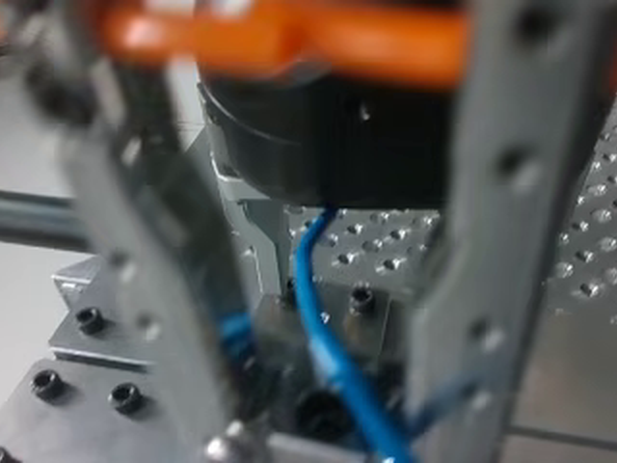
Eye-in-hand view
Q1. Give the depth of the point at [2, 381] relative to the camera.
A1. It's about 109.4 cm away.

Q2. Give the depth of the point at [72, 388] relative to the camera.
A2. It's about 21.2 cm away.

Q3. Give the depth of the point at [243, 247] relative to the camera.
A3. It's about 26.3 cm away.

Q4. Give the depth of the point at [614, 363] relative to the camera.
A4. It's about 20.4 cm away.

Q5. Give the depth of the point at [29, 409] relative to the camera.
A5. It's about 20.6 cm away.

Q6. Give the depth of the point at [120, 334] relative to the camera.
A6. It's about 23.1 cm away.

